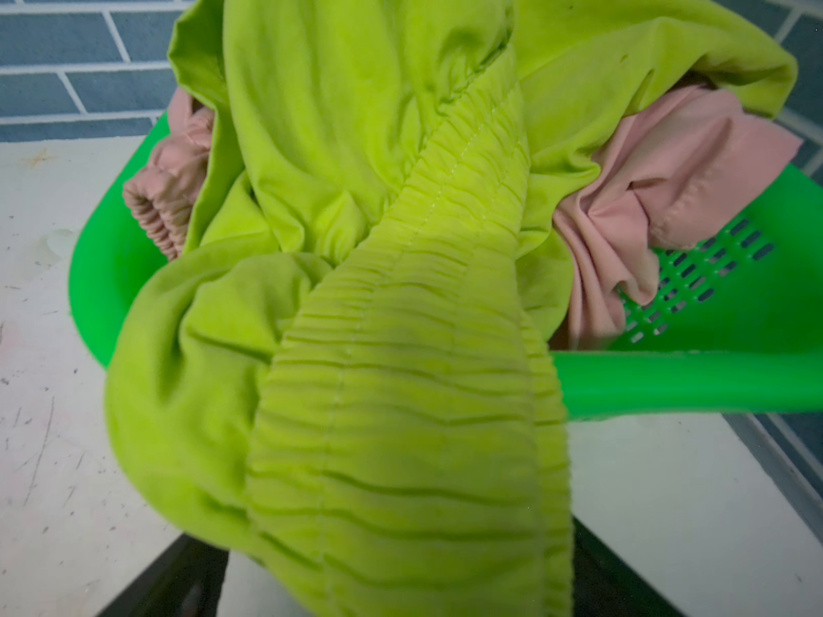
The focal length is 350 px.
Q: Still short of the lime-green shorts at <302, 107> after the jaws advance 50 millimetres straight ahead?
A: yes
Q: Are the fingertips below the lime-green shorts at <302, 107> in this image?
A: yes
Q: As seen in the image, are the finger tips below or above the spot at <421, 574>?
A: above
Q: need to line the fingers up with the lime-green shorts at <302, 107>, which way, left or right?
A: left
